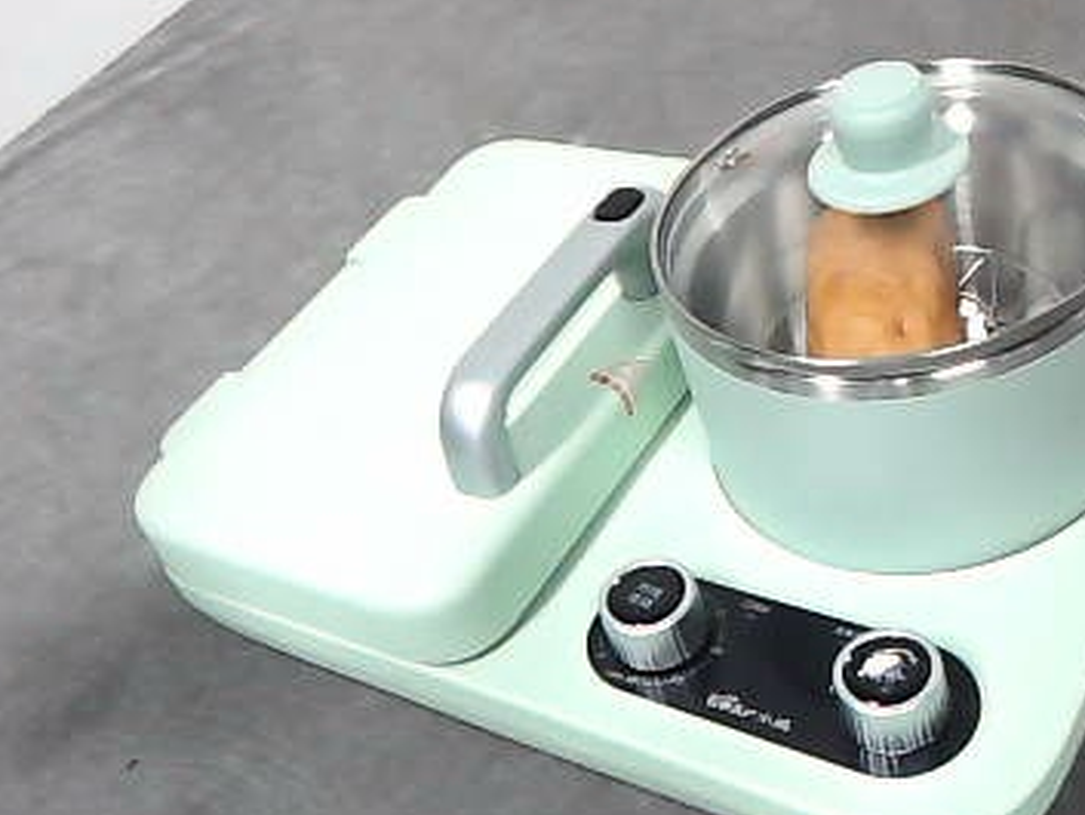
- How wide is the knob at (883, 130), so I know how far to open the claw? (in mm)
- ~43 mm
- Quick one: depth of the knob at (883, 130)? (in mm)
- ~407 mm
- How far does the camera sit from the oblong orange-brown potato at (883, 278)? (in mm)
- ~429 mm
